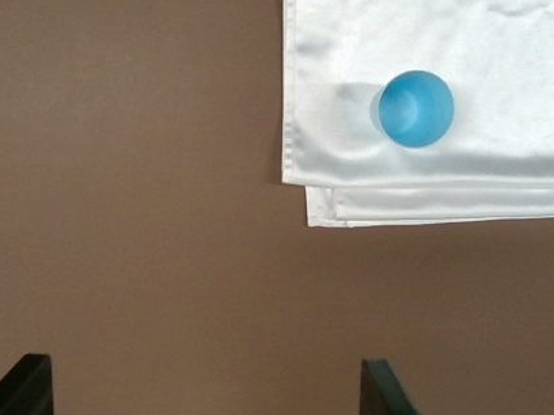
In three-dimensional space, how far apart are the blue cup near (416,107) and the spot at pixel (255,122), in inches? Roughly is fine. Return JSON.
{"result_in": 7}
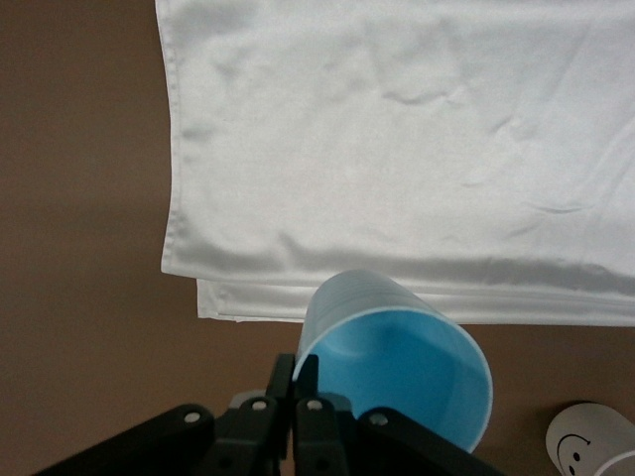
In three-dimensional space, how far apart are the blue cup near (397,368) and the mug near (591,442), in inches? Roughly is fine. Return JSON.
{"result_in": 11}
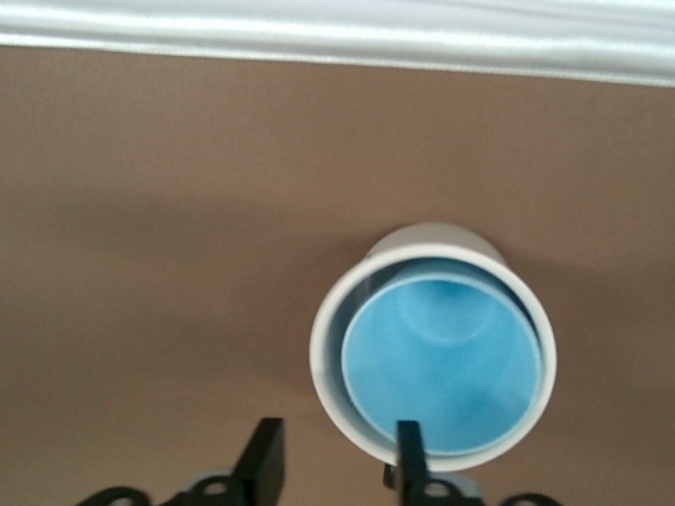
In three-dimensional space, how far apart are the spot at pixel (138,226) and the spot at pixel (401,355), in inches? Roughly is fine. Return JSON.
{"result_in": 6}
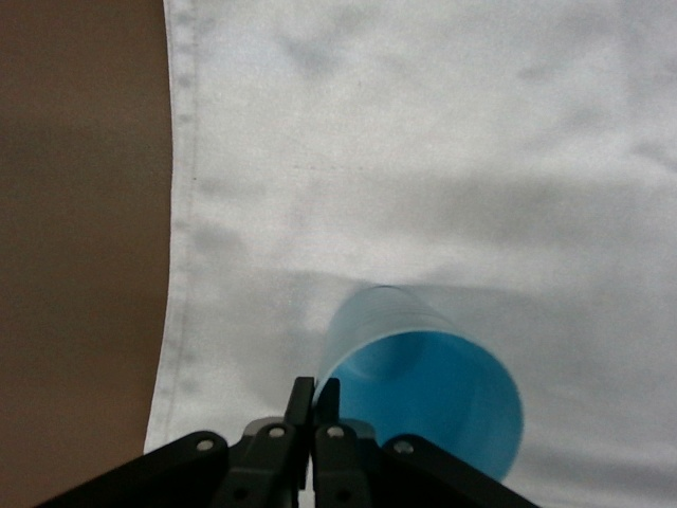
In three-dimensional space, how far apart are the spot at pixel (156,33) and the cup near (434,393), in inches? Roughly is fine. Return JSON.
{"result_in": 9}
